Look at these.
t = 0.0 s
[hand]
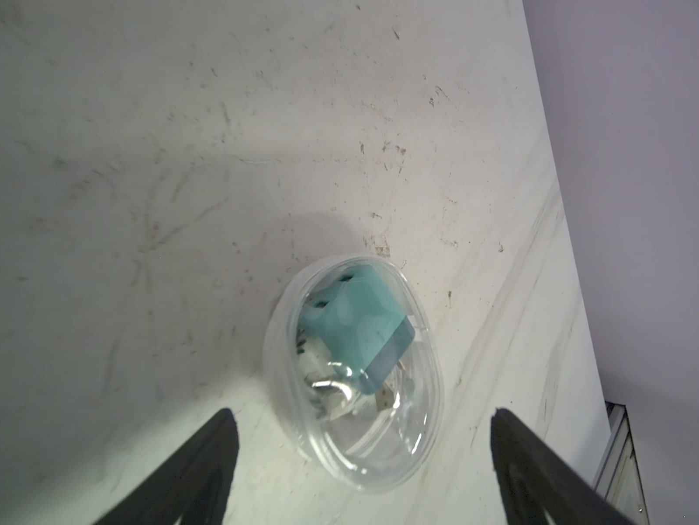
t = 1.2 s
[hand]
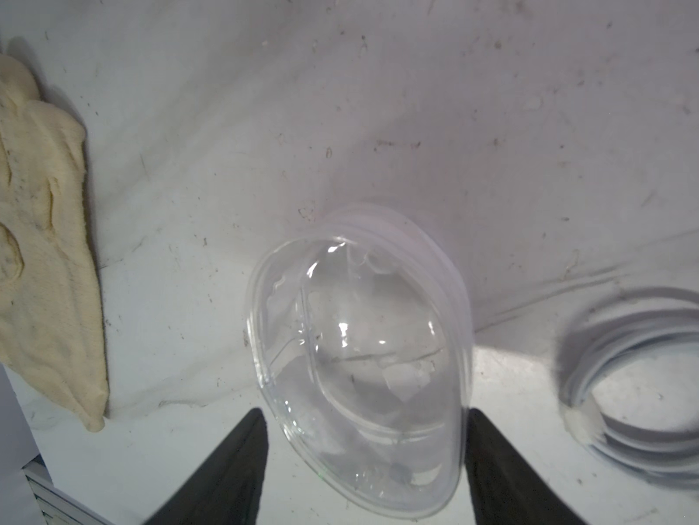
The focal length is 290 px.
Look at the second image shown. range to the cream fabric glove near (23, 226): 19.8 cm
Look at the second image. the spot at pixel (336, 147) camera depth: 11.1 cm
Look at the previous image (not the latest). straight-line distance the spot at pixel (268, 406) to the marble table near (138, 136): 12.5 cm
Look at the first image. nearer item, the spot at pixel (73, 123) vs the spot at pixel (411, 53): the spot at pixel (73, 123)
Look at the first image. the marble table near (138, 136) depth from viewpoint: 12.8 cm
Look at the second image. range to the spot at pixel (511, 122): 8.7 cm
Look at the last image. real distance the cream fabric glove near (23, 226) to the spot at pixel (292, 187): 19.4 cm
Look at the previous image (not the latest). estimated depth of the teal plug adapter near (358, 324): 13.7 cm
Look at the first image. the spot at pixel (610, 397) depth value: 45.9 cm
